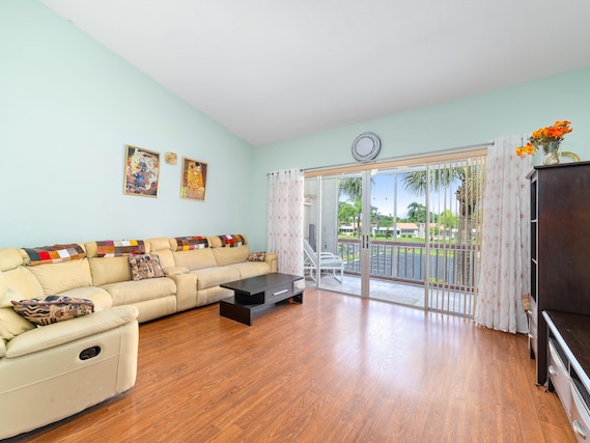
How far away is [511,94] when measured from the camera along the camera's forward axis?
3294mm

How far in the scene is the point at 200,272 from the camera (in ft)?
13.0

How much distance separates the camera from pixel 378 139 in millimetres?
4151

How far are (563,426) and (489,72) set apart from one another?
313cm

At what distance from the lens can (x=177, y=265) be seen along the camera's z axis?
412 cm

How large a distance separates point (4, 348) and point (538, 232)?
353 centimetres

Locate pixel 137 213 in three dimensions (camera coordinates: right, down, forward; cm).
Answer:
(-224, -12, 395)

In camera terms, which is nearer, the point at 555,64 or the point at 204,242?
the point at 555,64

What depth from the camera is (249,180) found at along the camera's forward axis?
5.71 m

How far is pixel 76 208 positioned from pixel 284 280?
2731mm

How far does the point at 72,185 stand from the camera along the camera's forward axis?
10.8 feet

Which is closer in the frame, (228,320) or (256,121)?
(228,320)

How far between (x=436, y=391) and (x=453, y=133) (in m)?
2.91

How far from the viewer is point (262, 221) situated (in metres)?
5.59

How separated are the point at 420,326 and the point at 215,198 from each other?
12.1ft

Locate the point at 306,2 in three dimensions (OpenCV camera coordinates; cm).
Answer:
(9, -195, 255)

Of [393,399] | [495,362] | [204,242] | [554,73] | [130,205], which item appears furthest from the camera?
[204,242]

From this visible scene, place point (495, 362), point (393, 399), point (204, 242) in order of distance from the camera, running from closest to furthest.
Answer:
1. point (393, 399)
2. point (495, 362)
3. point (204, 242)

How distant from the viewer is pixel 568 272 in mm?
2097

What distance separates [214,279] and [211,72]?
2776 mm

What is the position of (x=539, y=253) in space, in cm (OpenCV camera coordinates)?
(178, 24, 217)

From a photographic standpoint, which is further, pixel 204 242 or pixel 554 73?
pixel 204 242

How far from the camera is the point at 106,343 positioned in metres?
1.82
